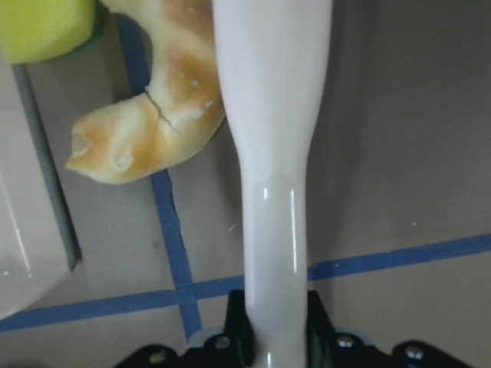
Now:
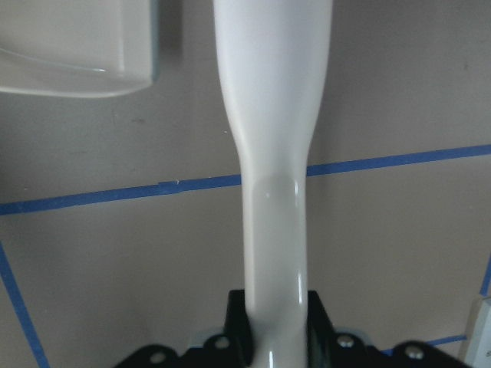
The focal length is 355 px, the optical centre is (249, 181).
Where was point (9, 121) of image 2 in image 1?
out of view
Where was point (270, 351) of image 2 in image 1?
moved
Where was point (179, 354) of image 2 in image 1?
on the gripper
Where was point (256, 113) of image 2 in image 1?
moved
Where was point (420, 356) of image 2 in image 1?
on the gripper
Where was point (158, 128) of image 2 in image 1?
out of view
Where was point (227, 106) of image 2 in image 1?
moved
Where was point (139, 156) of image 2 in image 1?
out of view
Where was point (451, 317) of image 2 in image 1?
out of view
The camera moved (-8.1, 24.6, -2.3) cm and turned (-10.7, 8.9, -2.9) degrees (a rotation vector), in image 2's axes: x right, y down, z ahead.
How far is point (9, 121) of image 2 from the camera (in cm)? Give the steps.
Match in image 1: out of view, so can't triangulate
Depth by eye ≈ 25.2 cm
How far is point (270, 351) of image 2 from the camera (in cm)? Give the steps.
Match in image 1: it moved, so can't triangulate
Depth by eye ≈ 12.1 cm
